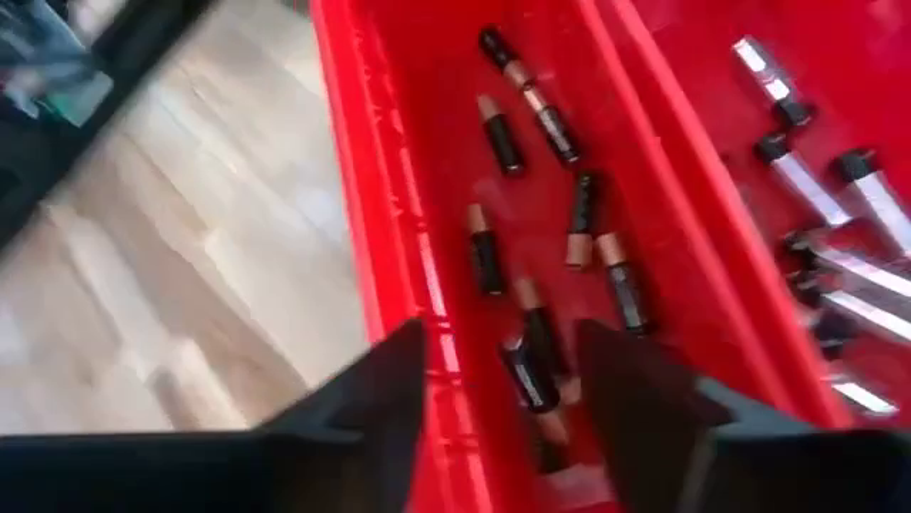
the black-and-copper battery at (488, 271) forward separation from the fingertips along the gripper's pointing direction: 11.9 centimeters.
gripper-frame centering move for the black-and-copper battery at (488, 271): 0.1 centimeters to the right, then 3.3 centimeters down.
